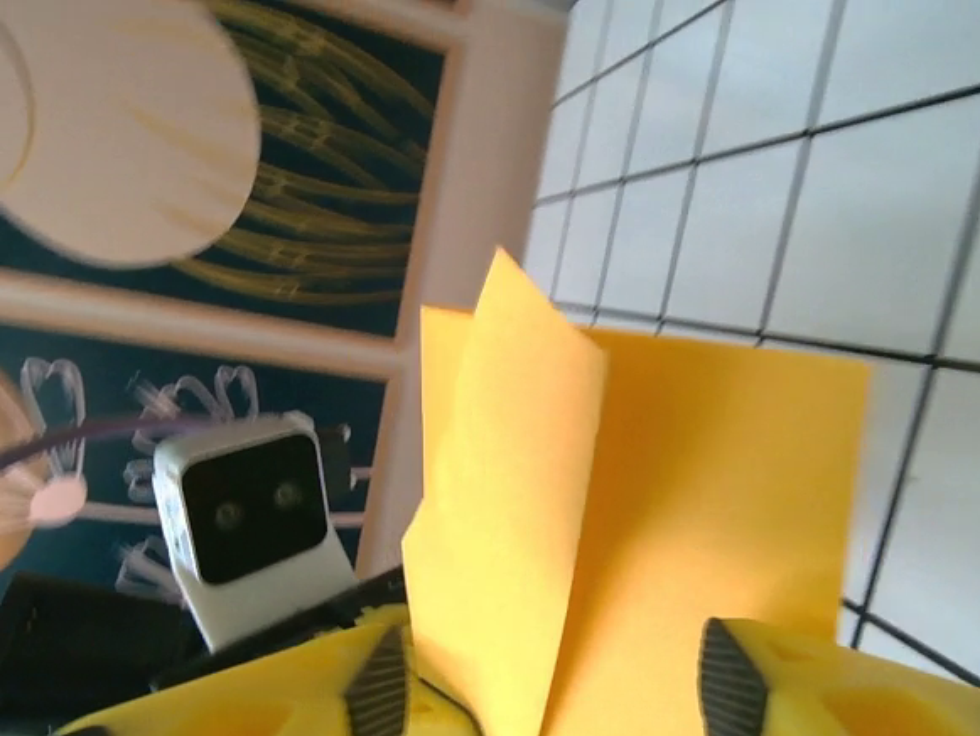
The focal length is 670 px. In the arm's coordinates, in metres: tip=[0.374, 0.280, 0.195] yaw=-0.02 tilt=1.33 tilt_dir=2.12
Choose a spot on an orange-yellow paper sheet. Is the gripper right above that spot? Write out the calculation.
Orange-yellow paper sheet: at (710, 508)
Where the gripper would land: right of the image
Offset right in the image ≈ 0.013 m (measured parallel to the ground, though from here the point appears left of the landing spot)
Offset up in the image ≈ 0.020 m
Image right, in the arm's axes = (cos(yaw), sin(yaw)) = (cos(-0.02), sin(-0.02)) = (1.000, -0.020)
Image up, in the arm's axes = (-sin(yaw), cos(yaw)) = (0.020, 1.000)
Move = offset right · image right + offset up · image up = 0.013 · (1.000, -0.020) + 0.020 · (0.020, 1.000) = (0.013, 0.020) m
Goal = tip + move = (0.374, 0.280) + (0.013, 0.020) = (0.387, 0.300) m
Distance to move = √(0.013² + 0.020²) = 0.024 m
Lined up (within 0.02 m)? 0.024 ≥ 0.02, so no
